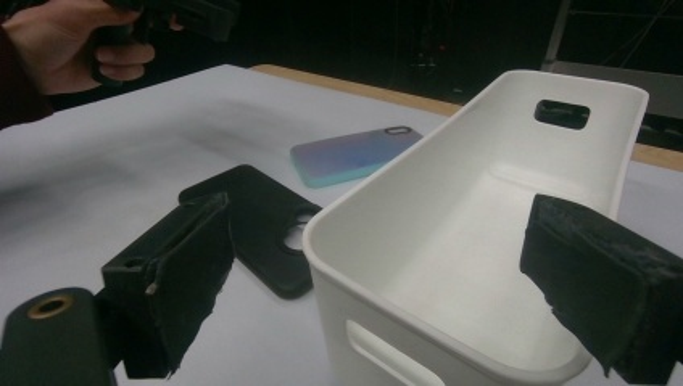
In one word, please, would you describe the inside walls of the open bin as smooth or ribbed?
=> Smooth
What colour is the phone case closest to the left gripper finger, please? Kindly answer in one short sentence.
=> That phone case is black.
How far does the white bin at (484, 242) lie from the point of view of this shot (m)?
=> 0.262
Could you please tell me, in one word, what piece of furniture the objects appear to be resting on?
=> Table
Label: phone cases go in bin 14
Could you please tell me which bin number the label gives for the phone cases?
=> Bin 14
